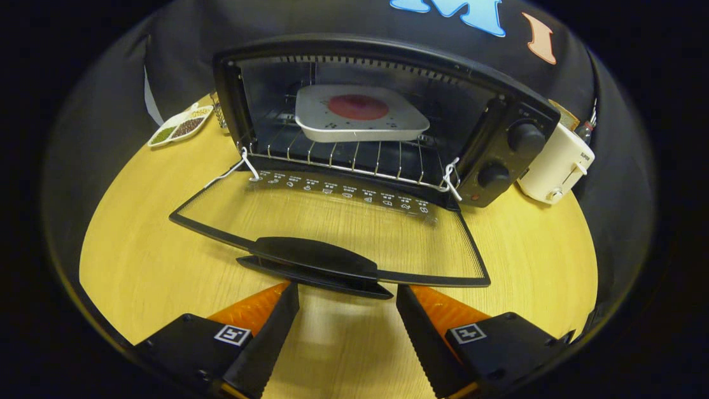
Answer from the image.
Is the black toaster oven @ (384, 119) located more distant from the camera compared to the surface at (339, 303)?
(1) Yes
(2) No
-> (1)
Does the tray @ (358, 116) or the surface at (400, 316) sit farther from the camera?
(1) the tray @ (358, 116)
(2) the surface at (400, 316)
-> (1)
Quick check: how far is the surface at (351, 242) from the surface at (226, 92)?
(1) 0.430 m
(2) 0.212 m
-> (2)
